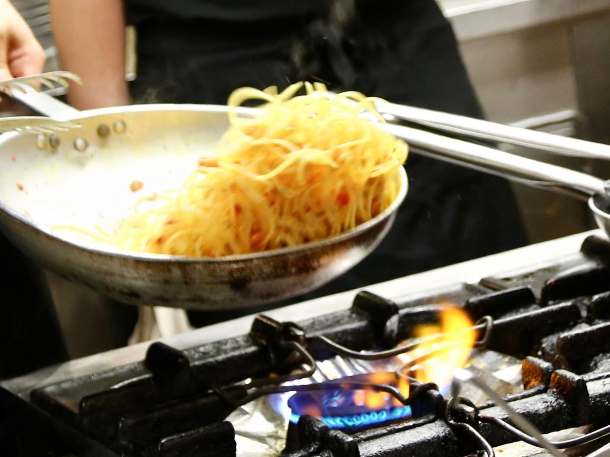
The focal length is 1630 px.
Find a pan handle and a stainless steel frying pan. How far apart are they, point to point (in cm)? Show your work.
Pan handle: at (497, 161), depth ≈ 115.2 cm
Stainless steel frying pan: at (106, 195), depth ≈ 128.4 cm
Gap across the image ≈ 27.8 cm
Depth gap = 128.4 − 115.2 = 13.2 cm
Distance = √(gap across the image² + depth gap²) = √(27.8² + 13.2²) = 30.8 cm
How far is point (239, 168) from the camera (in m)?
1.15
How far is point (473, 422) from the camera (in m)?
0.99
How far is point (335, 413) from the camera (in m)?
1.06
